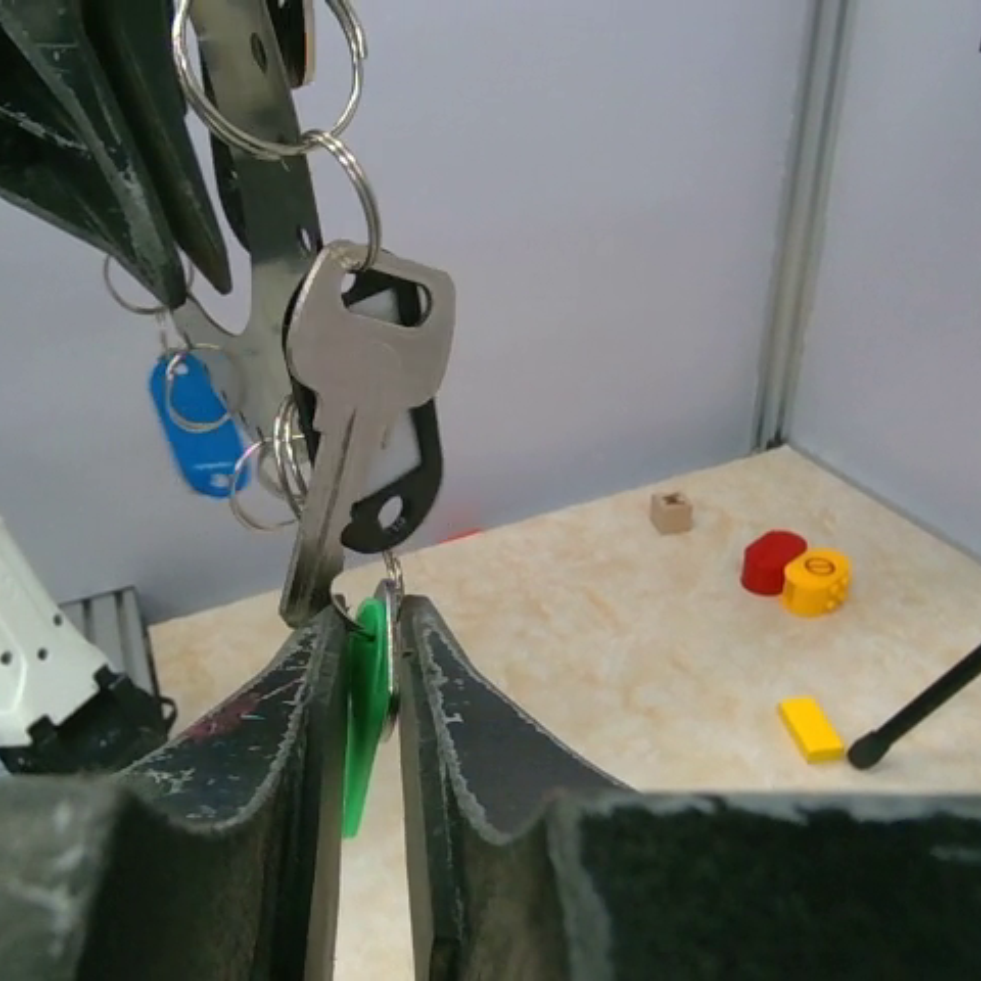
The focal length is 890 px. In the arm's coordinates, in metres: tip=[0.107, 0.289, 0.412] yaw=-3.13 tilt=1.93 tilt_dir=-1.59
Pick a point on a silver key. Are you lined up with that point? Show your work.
Silver key: pixel (370, 362)
Spot straight below the gripper: (375, 618)
Offset right in the image: about 0.003 m
Offset up in the image: about -0.006 m, after correcting for the viewing angle (in raw pixels, the point is above the landing spot)
Image right, in the arm's axes = (cos(yaw), sin(yaw)) = (cos(-3.13), sin(-3.13)) = (-1.000, -0.012)
Image up, in the arm's axes = (-sin(yaw), cos(yaw)) = (0.012, -1.000)
Move = offset right * image right + offset up * image up = 0.003 * (-1.000, -0.012) + (-0.006) * (0.012, -1.000) = (-0.003, 0.006) m
Target = tip + move = (0.107, 0.289) + (-0.003, 0.006) = (0.104, 0.295) m
Length of the move = sqrt((-0.003)^2 + 0.006^2) = 0.007 m
Lined up (within 0.02 m)? 0.007 < 0.02, so yes
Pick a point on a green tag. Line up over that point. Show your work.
Green tag: pixel (364, 648)
Spot straight below the gripper: (375, 618)
Offset right in the image: about -0.001 m
Offset up in the image: about -0.014 m
Image right, in the arm's axes = (cos(yaw), sin(yaw)) = (cos(-3.13), sin(-3.13)) = (-1.000, -0.012)
Image up, in the arm's axes = (-sin(yaw), cos(yaw)) = (0.012, -1.000)
Move = offset right * image right + offset up * image up = -0.001 * (-1.000, -0.012) + (-0.014) * (0.012, -1.000) = (0.001, 0.014) m
Target = tip + move = (0.107, 0.289) + (0.001, 0.014) = (0.108, 0.303) m
Length of the move = sqrt(0.001^2 + 0.014^2) = 0.014 m
Lined up before moving (within 0.02 m)? 0.014 < 0.02, so yes
